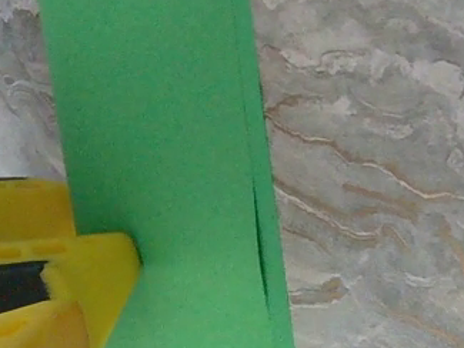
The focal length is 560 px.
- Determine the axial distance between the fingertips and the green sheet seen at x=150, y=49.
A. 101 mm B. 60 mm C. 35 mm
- A. 101 mm
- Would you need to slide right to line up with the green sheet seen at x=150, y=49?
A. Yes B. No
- B. No
